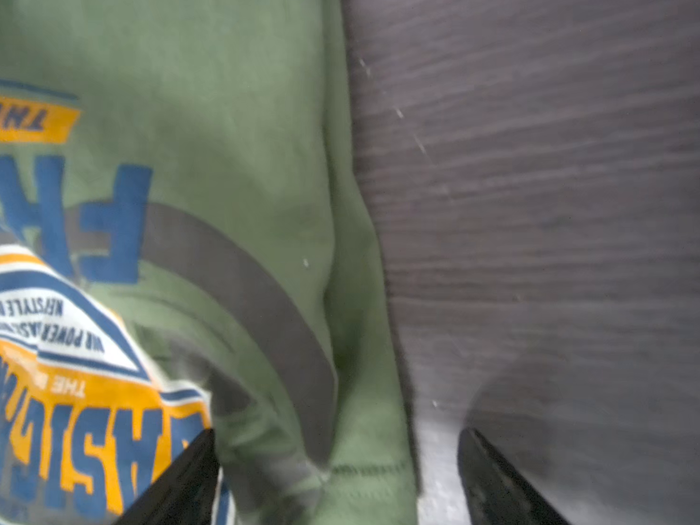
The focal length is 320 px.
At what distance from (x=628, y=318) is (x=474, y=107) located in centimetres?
6.5

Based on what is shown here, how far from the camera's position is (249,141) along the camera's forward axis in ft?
0.27

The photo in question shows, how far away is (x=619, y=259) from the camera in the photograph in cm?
8.1

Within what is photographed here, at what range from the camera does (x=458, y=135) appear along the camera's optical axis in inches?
3.56

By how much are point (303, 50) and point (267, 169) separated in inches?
1.17

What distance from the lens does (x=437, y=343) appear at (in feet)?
0.32

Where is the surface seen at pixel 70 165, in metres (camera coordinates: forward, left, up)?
(0.076, 0.067, 0.022)

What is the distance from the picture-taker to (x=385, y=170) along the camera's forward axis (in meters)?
0.10

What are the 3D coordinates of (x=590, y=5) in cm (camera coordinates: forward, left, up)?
(7.8, -5.9, 5.9)

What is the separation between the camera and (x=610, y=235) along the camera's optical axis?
3.19 inches

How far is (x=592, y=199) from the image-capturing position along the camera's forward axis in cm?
8.2

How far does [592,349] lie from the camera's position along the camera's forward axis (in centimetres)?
8.5

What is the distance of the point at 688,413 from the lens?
0.08 m

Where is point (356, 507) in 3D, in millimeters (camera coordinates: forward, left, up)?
(99, -2, -71)

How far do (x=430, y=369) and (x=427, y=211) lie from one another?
46 millimetres

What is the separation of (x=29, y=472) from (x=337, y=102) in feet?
0.58

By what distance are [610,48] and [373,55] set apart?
0.06m

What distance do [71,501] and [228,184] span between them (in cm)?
13.9
